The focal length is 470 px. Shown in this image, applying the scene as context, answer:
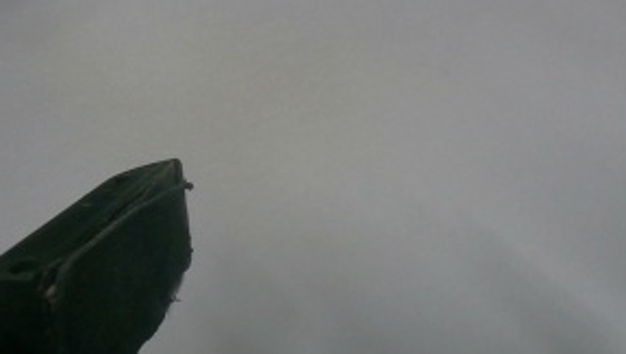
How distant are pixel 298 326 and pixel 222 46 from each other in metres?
0.162

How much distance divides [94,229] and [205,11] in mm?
238

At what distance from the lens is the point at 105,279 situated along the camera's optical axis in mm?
68

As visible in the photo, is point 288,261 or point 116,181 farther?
point 288,261

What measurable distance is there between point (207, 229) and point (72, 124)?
8.5 centimetres

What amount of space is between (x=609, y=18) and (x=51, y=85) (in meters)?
0.328

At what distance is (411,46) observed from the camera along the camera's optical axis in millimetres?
260

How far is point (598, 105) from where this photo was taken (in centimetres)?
22.7

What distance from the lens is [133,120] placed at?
0.216 meters

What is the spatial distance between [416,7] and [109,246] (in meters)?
0.268

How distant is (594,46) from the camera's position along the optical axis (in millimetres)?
264

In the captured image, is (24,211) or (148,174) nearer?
(148,174)

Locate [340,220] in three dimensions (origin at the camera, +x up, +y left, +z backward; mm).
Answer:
(-16, -11, -180)

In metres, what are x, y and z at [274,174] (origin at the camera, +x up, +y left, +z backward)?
(0.001, 0.015, -0.195)

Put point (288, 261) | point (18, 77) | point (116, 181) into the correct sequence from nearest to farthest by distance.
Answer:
1. point (116, 181)
2. point (288, 261)
3. point (18, 77)

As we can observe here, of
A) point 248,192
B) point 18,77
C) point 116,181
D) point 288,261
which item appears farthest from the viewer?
point 18,77

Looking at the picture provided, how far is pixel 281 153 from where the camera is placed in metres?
0.204

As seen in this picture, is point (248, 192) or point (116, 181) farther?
point (248, 192)

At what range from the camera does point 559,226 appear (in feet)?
0.579

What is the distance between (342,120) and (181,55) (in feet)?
0.312

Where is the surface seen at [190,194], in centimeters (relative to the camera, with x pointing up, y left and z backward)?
(-0.6, 4.6, -18.9)

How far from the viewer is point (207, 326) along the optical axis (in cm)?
15.3

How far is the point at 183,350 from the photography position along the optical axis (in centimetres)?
14.8
